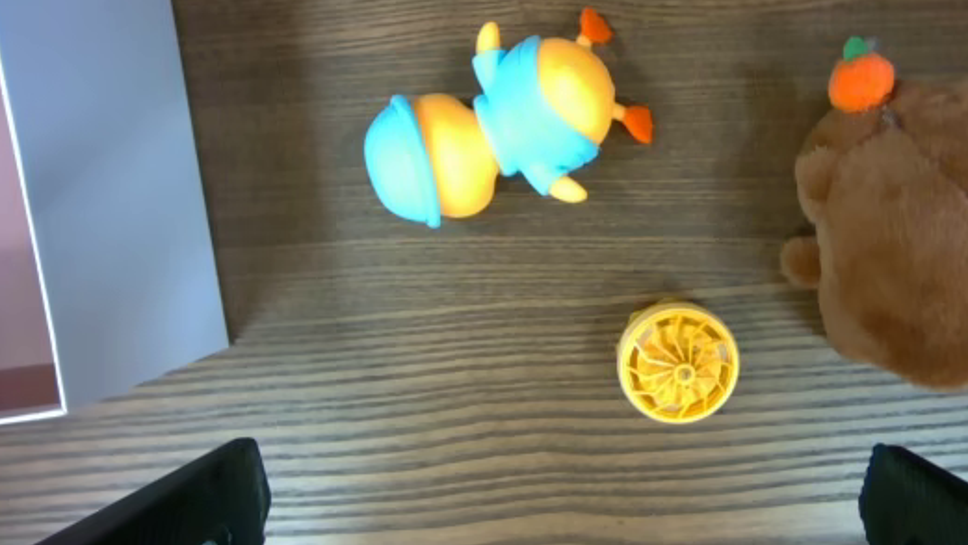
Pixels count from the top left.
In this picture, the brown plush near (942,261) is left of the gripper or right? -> Right, judging by the image.
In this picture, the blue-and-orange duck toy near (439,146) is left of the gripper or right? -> Left, judging by the image.
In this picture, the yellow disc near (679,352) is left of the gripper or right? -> Right, judging by the image.
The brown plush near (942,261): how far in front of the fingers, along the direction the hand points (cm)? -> It's 9.9 centimeters.
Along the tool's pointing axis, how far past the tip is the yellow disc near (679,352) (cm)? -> Roughly 13.9 centimeters ahead of the tips.
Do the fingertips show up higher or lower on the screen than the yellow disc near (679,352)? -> The fingertips are lower in the photo.
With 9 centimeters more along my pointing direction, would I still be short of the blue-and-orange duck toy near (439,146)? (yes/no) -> Yes.
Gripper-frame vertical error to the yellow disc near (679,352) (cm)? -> It's 7.2 centimeters down in the gripper's frame.
